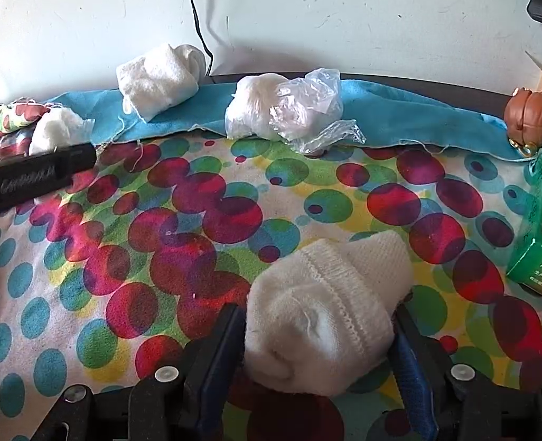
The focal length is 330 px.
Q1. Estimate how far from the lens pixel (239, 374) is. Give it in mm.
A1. Its depth is about 111 millimeters.

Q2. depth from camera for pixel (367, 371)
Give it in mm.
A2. 99 millimeters.

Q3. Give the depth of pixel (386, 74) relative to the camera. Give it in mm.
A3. About 254 millimeters.

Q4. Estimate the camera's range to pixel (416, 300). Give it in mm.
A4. 120 millimeters.

